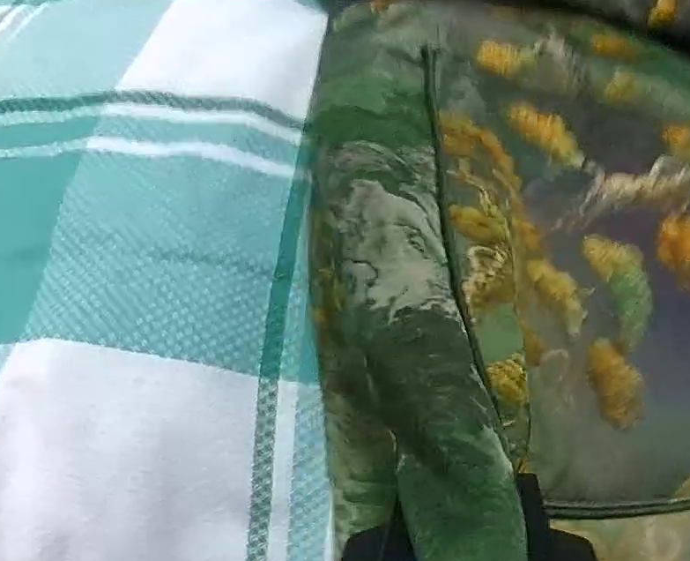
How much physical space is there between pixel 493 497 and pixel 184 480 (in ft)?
0.263

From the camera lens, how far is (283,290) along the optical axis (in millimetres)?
154

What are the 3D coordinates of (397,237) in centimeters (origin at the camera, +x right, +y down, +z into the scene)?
(1.2, -1.0, 12.7)

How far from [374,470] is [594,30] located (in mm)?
196

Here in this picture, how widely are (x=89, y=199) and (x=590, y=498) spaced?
16.8 cm

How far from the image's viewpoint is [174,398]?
137mm

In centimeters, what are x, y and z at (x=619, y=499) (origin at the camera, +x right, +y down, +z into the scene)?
(6.6, 5.3, 11.3)

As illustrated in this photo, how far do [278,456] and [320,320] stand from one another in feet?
0.121

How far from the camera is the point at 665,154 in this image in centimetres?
16.8

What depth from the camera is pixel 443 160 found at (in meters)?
0.145

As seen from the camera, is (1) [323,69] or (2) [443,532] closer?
(2) [443,532]

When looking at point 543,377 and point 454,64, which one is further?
point 454,64

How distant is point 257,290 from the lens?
0.153 meters

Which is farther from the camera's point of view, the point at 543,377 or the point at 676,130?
the point at 676,130

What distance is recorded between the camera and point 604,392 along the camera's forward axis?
0.125 metres

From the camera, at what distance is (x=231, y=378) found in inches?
5.57

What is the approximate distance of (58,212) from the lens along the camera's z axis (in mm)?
158

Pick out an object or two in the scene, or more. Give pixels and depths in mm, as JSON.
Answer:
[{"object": "green jacket", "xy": [646, 260], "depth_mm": 145}, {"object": "teal-and-white checked blanket", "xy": [28, 260], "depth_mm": 150}]
